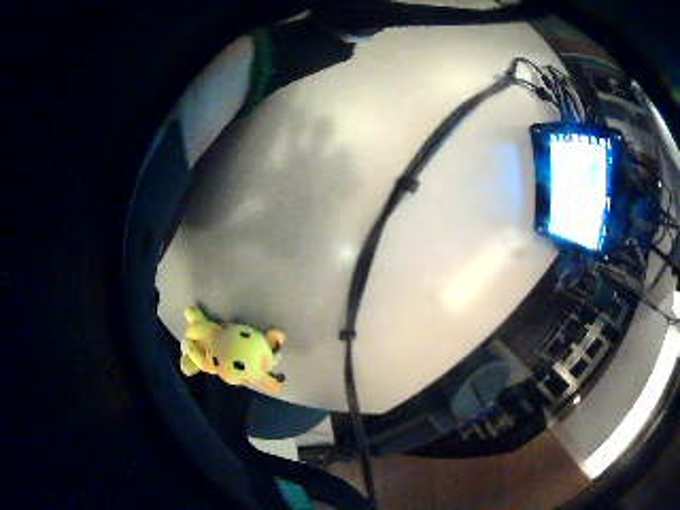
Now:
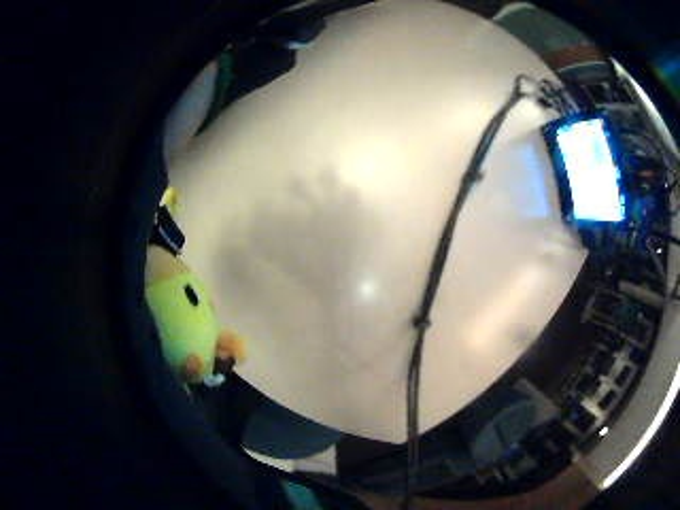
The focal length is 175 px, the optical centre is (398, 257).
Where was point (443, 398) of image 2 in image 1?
[406, 385]
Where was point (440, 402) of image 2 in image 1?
[405, 388]
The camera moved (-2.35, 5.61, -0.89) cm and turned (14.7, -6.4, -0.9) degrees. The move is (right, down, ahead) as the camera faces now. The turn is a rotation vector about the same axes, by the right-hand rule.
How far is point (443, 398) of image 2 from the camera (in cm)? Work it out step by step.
In image 1: (406, 385)
Lens distortion: too large to triangulate
Estimated depth ≈ 14.9 cm
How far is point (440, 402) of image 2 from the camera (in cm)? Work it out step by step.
In image 1: (405, 388)
Lens distortion: too large to triangulate
Estimated depth ≈ 14.9 cm
